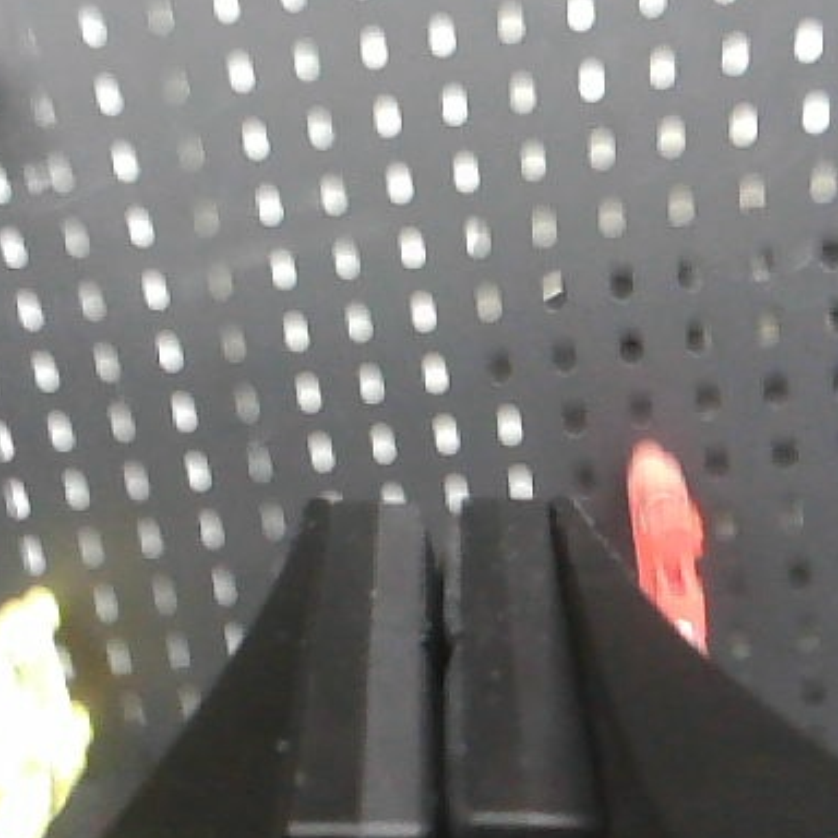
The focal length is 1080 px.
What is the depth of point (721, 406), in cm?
25.9
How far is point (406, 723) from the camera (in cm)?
7.7
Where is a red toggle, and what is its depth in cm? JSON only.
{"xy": [668, 533], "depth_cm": 24.5}
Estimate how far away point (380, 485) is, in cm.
27.0
